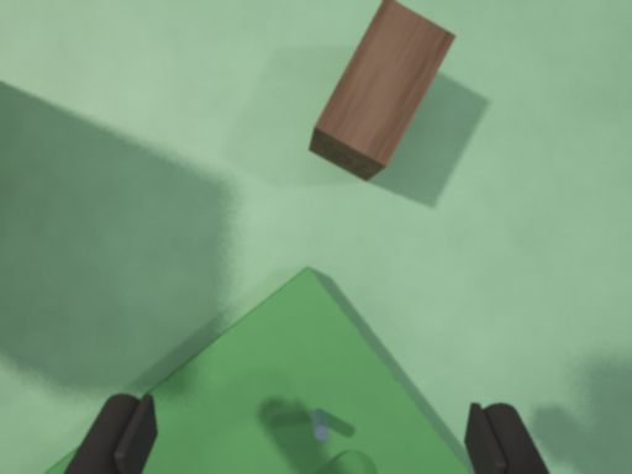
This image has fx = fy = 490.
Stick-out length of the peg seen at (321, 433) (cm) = 2
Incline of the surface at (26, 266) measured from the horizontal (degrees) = 0
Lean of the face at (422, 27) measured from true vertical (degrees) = 90
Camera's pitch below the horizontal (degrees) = 86
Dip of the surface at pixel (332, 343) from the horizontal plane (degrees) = 0
